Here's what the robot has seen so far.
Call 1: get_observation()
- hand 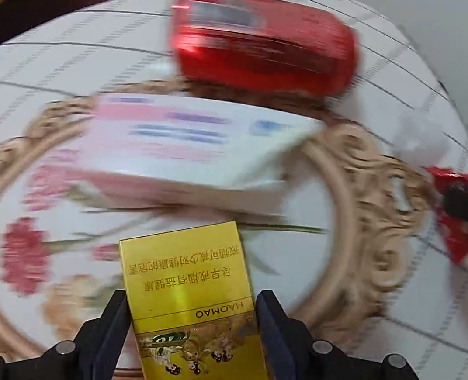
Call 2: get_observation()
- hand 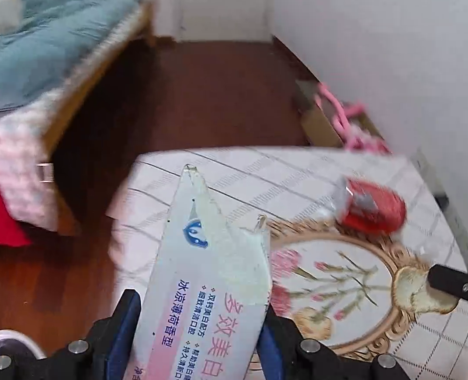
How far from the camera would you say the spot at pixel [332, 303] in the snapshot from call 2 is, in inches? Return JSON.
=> {"result_in": 11.6}
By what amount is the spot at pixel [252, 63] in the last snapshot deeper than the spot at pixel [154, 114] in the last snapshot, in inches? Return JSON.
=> {"result_in": 22.6}
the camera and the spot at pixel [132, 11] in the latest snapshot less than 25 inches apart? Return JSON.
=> {"result": false}
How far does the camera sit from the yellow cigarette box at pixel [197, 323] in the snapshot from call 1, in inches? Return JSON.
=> {"result_in": 4.0}
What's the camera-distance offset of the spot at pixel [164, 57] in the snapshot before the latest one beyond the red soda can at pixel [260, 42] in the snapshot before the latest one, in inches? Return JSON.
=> {"result_in": 2.3}
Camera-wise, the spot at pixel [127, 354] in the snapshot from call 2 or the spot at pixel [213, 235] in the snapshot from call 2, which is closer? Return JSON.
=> {"result": "spot at pixel [127, 354] in the snapshot from call 2"}
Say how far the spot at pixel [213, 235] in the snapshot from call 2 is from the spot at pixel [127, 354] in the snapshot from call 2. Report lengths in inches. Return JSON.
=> {"result_in": 2.5}
